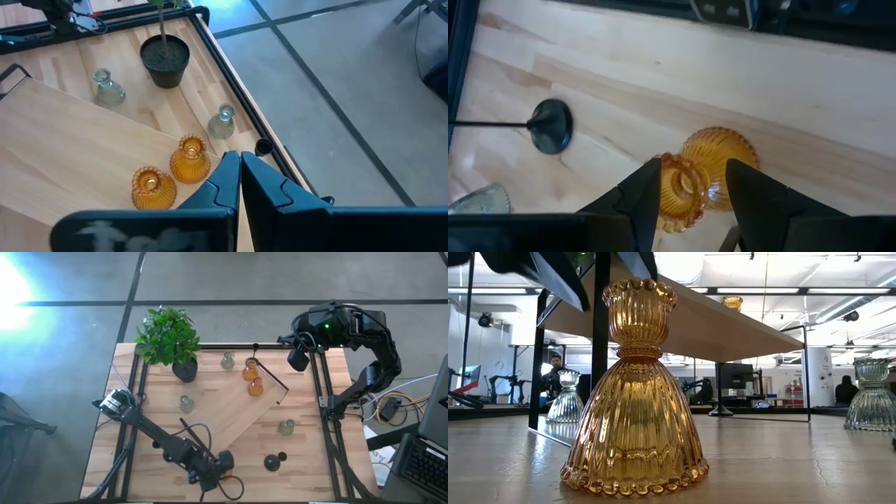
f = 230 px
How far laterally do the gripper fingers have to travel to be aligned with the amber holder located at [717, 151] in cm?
right by 1.8cm
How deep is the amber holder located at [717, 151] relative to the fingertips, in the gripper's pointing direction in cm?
around 3.4cm
